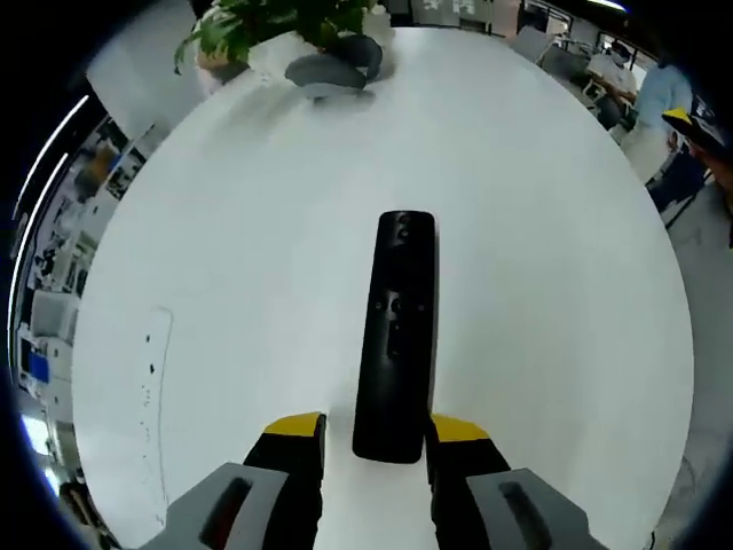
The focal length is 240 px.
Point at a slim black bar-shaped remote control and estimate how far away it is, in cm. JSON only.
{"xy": [391, 423], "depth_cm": 11.7}
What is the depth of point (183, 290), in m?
0.180
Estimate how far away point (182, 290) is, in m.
0.180
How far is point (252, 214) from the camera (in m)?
0.196
